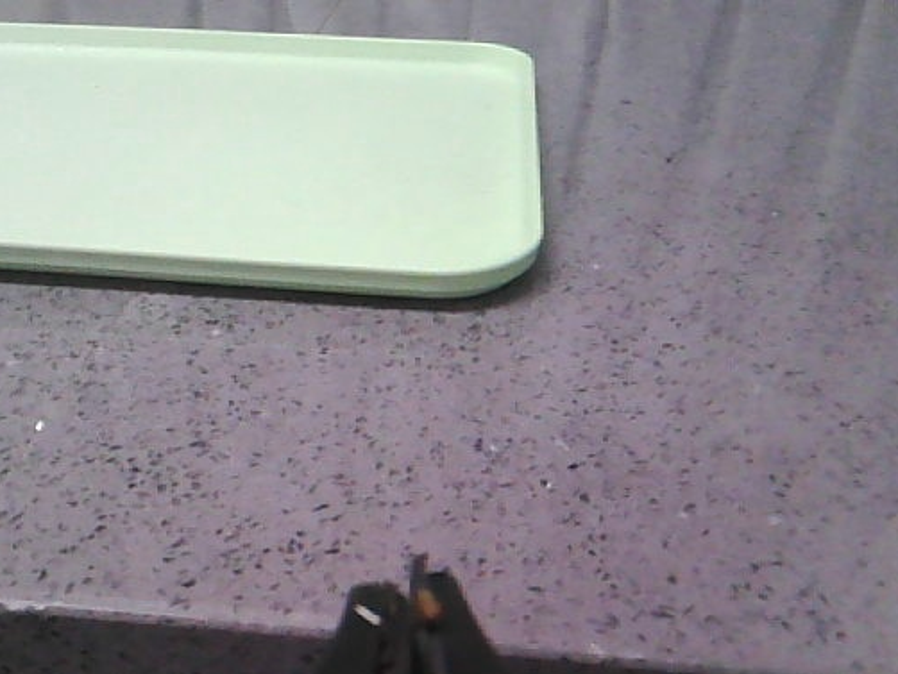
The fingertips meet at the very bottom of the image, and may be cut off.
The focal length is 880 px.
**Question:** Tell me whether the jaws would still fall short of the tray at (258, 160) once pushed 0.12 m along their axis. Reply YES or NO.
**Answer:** YES.

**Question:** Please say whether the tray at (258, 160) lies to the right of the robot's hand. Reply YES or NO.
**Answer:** NO.

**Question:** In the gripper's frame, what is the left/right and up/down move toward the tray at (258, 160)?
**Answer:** Left by 0.058 m, up by 0.040 m.

